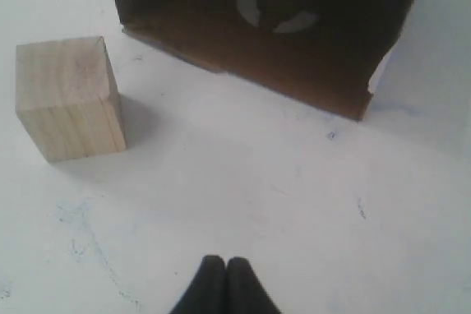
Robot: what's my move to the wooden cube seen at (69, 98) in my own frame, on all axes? 3.9 inches left / 1.2 inches up / 6.6 inches forward
